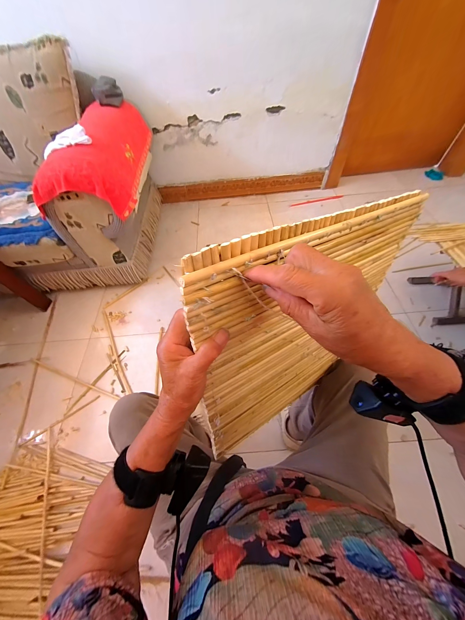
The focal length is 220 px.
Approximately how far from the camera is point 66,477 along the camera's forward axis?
72.8 cm

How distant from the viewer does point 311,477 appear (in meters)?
0.38

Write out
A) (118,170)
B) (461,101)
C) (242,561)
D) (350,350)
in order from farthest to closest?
(461,101) → (118,170) → (242,561) → (350,350)

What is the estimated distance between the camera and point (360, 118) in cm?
117.1

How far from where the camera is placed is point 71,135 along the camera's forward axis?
707 millimetres

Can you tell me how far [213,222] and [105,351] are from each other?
0.97m

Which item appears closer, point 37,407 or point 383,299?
point 37,407

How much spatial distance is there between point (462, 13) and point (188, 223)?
155.3 centimetres

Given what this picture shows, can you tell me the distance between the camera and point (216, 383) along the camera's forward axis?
27.8cm

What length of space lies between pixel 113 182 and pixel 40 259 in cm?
50.1

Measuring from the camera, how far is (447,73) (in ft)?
3.60

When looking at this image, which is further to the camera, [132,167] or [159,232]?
[159,232]

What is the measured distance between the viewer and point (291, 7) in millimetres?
881

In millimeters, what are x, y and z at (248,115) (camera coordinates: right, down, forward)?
(87, -1031, 1150)

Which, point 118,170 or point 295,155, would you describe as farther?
point 295,155

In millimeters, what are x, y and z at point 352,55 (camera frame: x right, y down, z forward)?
(540, -1146, 978)

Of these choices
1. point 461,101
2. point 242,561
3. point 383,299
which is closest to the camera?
point 242,561

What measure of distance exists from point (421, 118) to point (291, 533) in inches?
77.58

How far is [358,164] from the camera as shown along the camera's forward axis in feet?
4.70

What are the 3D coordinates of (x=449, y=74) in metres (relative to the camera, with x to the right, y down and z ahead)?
(1.104, -1.196, 1.103)

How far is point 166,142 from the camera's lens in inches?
48.22

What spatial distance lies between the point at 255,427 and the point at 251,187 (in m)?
1.44

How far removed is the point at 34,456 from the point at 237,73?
5.898 ft
